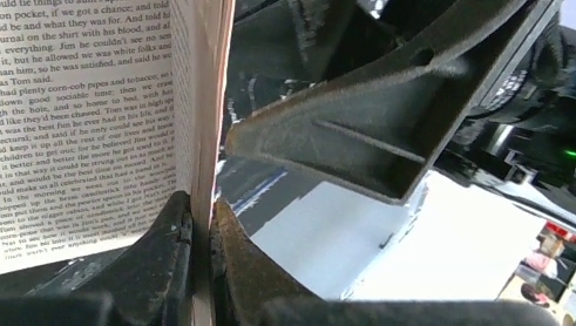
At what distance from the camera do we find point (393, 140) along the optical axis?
0.703 feet

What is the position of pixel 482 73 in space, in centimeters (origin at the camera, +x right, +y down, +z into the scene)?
(7.0, -3.3, 19.5)

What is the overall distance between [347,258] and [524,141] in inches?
20.46

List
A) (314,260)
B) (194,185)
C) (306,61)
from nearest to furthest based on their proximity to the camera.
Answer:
(194,185), (306,61), (314,260)

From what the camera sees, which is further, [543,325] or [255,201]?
[255,201]

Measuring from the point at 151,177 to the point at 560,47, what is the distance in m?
0.210

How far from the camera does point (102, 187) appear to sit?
0.259 meters

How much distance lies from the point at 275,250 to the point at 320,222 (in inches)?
3.53

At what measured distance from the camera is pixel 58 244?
10.22 inches

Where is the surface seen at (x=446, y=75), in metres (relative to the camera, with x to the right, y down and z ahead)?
(0.058, -0.033, 0.200)

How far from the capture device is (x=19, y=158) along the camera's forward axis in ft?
0.725

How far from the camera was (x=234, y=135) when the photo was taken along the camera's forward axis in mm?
198

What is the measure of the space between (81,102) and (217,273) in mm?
176

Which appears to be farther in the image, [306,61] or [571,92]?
[306,61]

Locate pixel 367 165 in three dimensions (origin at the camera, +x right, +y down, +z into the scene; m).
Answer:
(0.033, 0.001, 0.225)

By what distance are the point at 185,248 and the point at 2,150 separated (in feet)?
0.523

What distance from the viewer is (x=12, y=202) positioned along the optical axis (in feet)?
0.753

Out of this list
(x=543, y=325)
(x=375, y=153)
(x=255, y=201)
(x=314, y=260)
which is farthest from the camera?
(x=314, y=260)

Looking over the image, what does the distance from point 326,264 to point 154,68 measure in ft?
1.754

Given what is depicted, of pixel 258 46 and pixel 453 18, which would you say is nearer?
pixel 453 18

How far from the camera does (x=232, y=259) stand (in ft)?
0.295

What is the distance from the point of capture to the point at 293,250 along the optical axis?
599mm

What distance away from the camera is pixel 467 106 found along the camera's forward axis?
0.658 ft
